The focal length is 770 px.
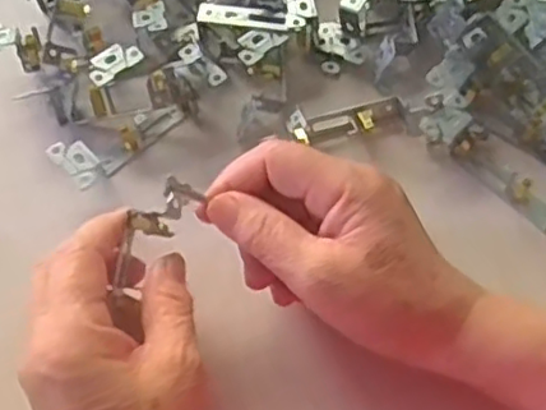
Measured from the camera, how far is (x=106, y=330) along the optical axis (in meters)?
0.33

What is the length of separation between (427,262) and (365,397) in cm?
8.8

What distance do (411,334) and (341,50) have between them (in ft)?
0.68

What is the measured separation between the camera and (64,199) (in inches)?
17.50

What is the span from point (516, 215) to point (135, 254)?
0.21 meters

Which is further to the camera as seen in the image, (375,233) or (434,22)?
(434,22)

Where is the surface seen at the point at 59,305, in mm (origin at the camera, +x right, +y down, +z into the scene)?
(-91, 43, 331)

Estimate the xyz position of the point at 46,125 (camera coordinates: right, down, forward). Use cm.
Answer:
(-13.4, -4.7, 46.2)

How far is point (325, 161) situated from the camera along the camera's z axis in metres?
0.35

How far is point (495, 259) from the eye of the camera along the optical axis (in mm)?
417

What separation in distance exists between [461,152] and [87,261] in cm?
22.0

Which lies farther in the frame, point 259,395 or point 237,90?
point 237,90

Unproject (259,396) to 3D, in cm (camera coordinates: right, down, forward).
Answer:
(-0.7, 9.7, 39.0)

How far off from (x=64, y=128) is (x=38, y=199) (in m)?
0.04

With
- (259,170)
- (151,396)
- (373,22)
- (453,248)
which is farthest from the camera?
(373,22)

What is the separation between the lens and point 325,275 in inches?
13.13

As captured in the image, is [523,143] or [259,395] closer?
[259,395]

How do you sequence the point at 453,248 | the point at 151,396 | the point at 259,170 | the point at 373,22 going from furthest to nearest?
the point at 373,22 > the point at 453,248 > the point at 259,170 > the point at 151,396

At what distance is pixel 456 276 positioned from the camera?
1.160 ft

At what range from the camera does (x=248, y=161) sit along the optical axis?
1.193ft

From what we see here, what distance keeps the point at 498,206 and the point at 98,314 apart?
0.23 meters

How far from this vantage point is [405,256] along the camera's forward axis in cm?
33.7

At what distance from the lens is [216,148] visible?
0.46 meters
